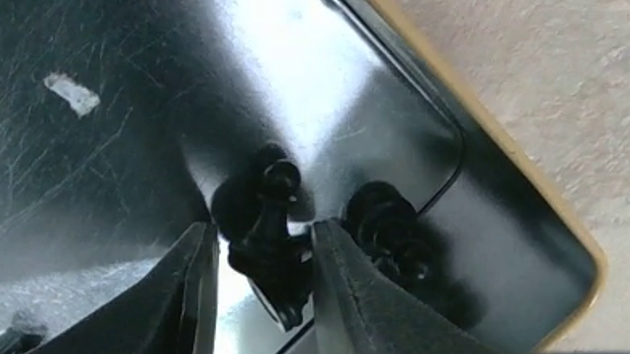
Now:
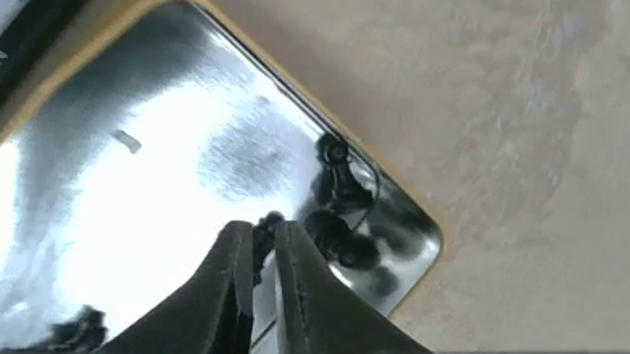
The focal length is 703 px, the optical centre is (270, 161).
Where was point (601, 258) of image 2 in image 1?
out of view
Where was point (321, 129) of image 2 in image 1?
[385, 63]
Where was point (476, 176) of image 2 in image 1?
[598, 132]
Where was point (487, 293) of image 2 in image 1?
hidden
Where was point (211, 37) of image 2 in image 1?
out of view
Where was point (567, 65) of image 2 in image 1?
out of view
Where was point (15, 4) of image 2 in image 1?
out of view
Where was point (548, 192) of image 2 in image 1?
out of view
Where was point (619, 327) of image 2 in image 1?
out of view
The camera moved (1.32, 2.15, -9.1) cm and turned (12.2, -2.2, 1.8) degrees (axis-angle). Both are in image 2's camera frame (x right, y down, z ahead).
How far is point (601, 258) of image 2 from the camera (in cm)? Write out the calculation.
Same point in image 1: out of view, so can't triangulate
Depth: about 29.2 cm
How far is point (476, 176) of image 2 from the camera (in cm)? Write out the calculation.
Same point in image 1: (598, 132)
Lens distortion: small
With the camera's turn undone = (598, 132) rotated by (-12.2, 2.2, -1.8) degrees = (637, 273)
Shift in x = 637 - 476 = 161 px
Pixels from centre = 637 - 270 = 367 px
Depth = (focal length * move right - pixels from centre * move ahead) / shift = (703 * 1.32 - 367 * (-9.1)) / 161 = (927.96 - (-3339.7)) / 161 = 4267.66 / 161 = 26.5 cm
